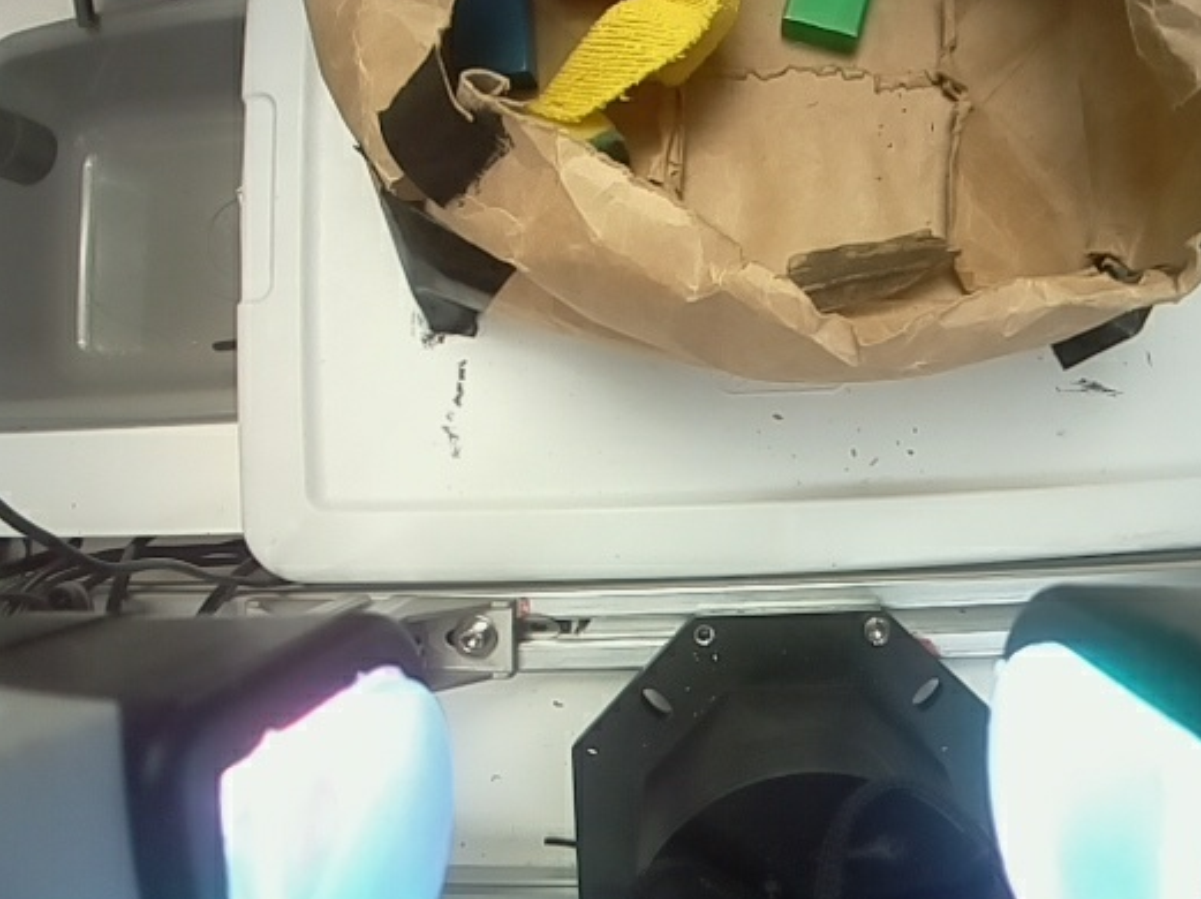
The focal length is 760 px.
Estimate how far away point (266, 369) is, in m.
0.291
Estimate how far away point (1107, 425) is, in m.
0.294
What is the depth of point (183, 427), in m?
0.296
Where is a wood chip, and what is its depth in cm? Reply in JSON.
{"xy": [872, 273], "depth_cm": 28.8}
